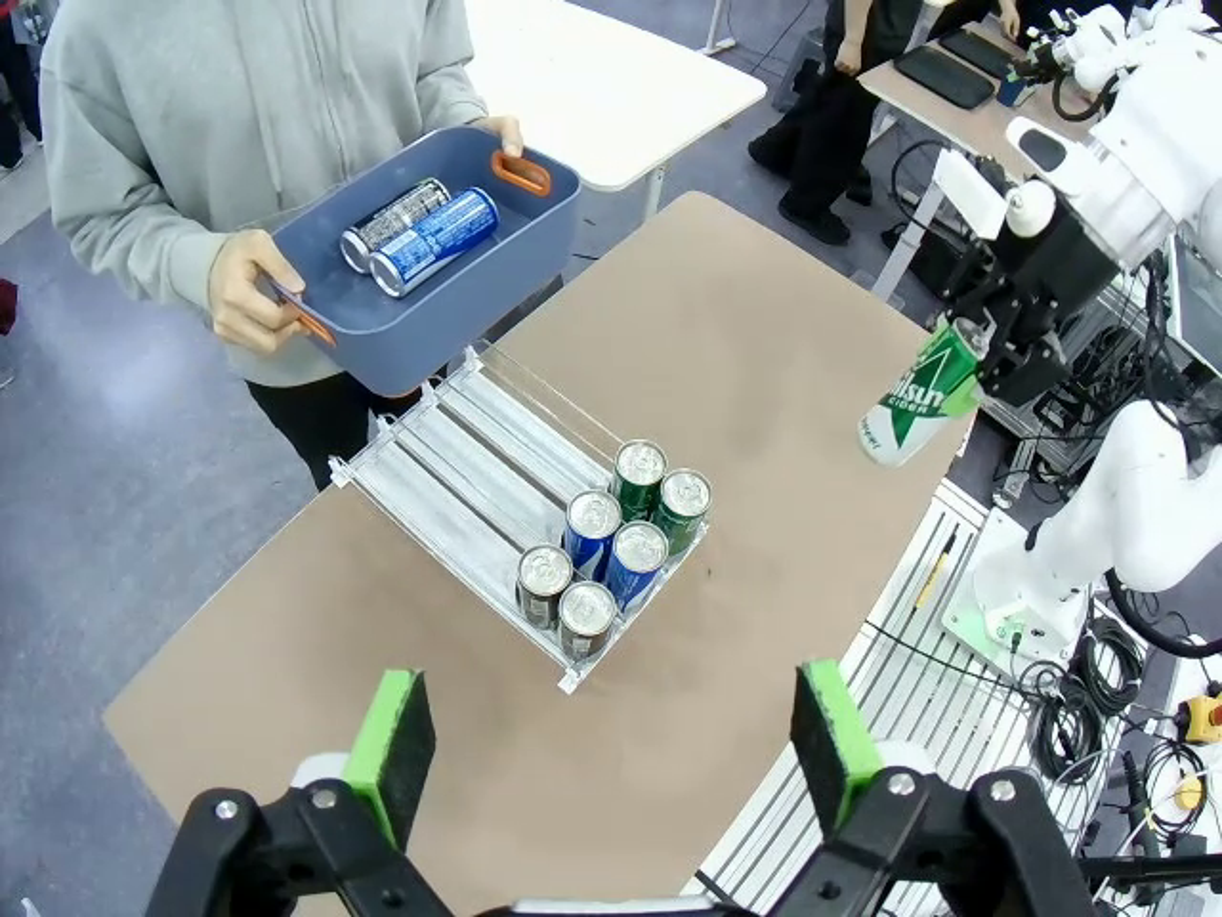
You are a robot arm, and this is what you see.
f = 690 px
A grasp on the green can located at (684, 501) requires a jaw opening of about 4.5 cm.
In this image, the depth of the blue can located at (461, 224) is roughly 65.8 cm.
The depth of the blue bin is 56.1 cm.
